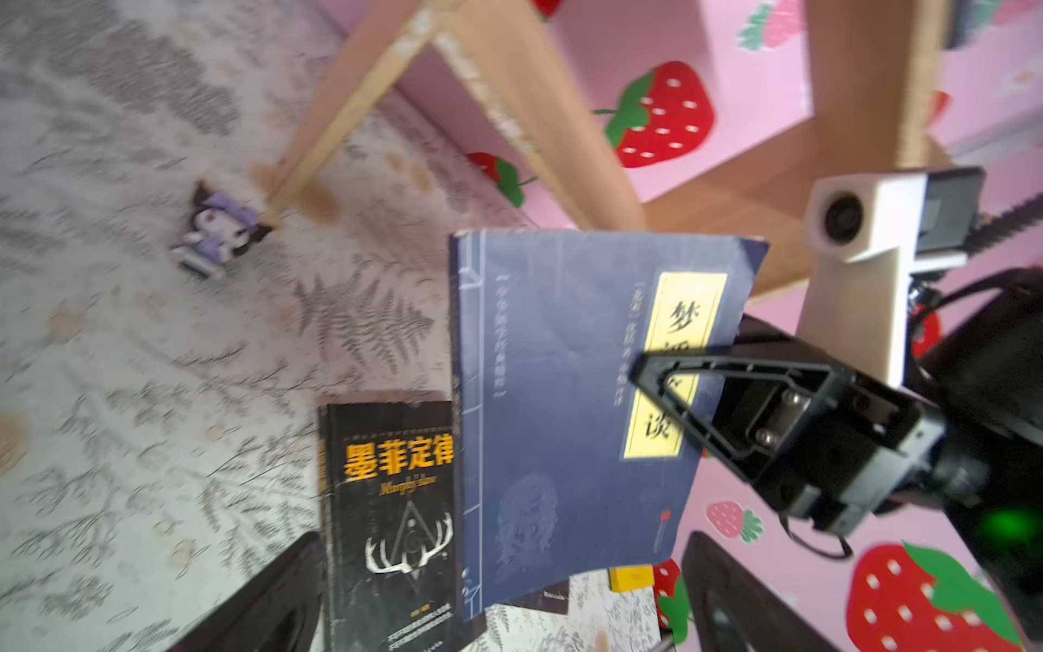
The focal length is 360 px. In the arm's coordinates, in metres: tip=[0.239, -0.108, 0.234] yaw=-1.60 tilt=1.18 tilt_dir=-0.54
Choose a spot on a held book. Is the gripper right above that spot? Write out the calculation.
Held book: at (563, 406)
Where the gripper would land: (215, 551)
Gap right in the image ≈ 0.058 m
Gap up in the image ≈ 0.054 m
Image right, in the arm's axes = (cos(yaw), sin(yaw)) = (cos(-1.60), sin(-1.60)) = (-0.029, -1.000)
Image up, in the arm's axes = (-sin(yaw), cos(yaw)) = (1.000, -0.029)
Move = gap right × image right + gap up × image up = 0.058 × (-0.029, -1.000) + 0.054 × (1.000, -0.029) = (0.052, -0.060) m
Target = tip + move = (0.239, -0.108) + (0.052, -0.060) = (0.291, -0.168) m
Distance to move = √(0.052² + (-0.060)²) = 0.079 m
Lined up (within 0.02 m)? 0.079 ≥ 0.02, so no
